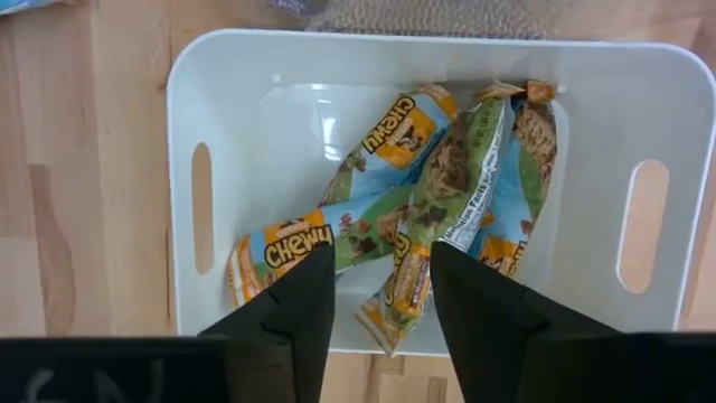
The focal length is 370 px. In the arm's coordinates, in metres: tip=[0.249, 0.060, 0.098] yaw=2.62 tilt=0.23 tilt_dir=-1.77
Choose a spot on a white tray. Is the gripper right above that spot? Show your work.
White tray: pixel (280, 94)
Where the gripper would land: (388, 217)
Gap right in the picture ~ -0.060 m
Gap up in the picture ~ 0.062 m
Picture right, in the arm's axes = (cos(yaw), sin(yaw)) = (cos(2.62), sin(2.62)) = (-0.867, 0.498)
Picture up, in the arm's axes = (-sin(yaw), cos(yaw)) = (-0.498, -0.867)
Move = gap right * picture right + gap up * picture up = -0.060 * (-0.867, 0.498) + 0.062 * (-0.498, -0.867) = (0.021, -0.084) m
New position = tip + move = (0.249, 0.060) + (0.021, -0.084) = (0.270, -0.024) m
Distance to move = sqrt(0.021**2 + (-0.084)**2) = 0.087 m
Lined up (within 0.02 m)? 0.087 >= 0.02, so no
